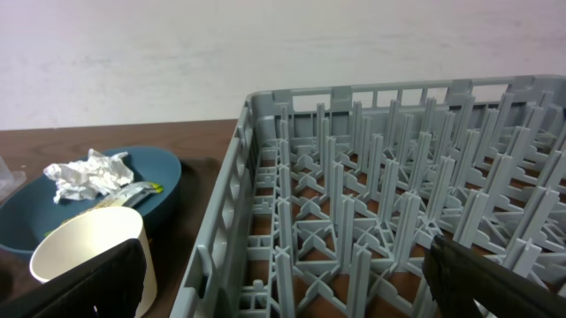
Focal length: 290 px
Identify the direction, left or right, in which the bowl at (x=32, y=215) must move to be horizontally centred in the picture.
Answer:
right
If the goal is clearance from the white cup at (x=107, y=225), is the correct sideways move for the gripper right or left?
Answer:
right
After a forward step of 300 mm, would the gripper's fingertips sit beyond the bowl at (x=32, y=215)?
Answer:
yes
